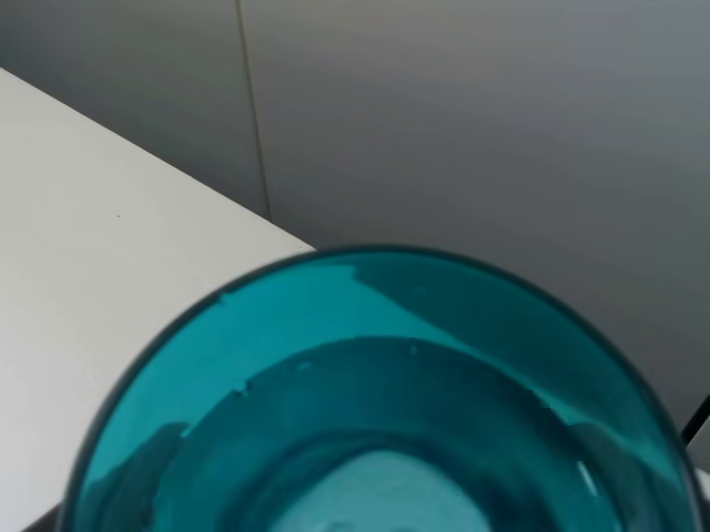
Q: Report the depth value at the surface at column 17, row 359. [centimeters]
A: It's roughly 32.6 centimeters from the lens.
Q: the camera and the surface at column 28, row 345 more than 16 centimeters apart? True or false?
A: true
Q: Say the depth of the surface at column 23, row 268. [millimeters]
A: Looks like 360 millimeters.
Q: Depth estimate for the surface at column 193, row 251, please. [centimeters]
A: 36.5 centimeters.
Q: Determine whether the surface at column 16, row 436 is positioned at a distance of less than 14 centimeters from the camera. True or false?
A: false
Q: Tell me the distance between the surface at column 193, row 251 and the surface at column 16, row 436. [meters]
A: ~0.122 meters
